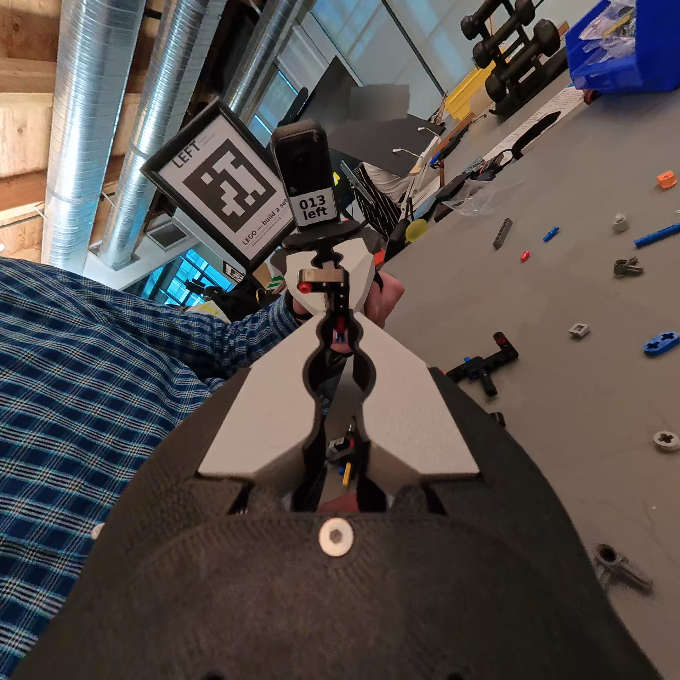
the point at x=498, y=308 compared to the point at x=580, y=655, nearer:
The point at x=580, y=655.
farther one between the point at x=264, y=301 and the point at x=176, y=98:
The point at x=176, y=98.
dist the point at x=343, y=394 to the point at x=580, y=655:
34.2 centimeters.
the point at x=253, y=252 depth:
72.0 centimeters.
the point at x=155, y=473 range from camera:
6.3 centimeters.
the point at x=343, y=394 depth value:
37.8 centimeters.
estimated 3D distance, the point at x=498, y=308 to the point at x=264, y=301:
157.5 centimeters.
